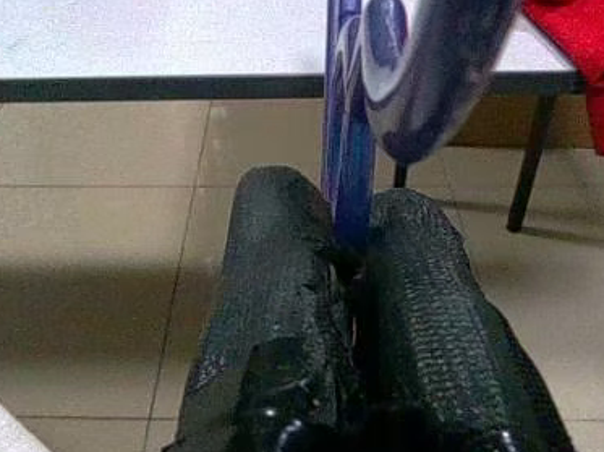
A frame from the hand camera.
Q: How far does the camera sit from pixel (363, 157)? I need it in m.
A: Roughly 0.085 metres from the viewpoint.
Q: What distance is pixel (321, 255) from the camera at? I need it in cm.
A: Its depth is about 7.3 centimetres.
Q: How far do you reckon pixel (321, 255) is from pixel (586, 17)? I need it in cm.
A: I'd say 35.5 centimetres.
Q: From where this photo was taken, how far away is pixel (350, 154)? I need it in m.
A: 0.085 metres.
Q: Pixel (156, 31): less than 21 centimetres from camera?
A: No.
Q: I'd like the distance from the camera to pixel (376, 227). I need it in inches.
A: The depth is 3.2 inches.
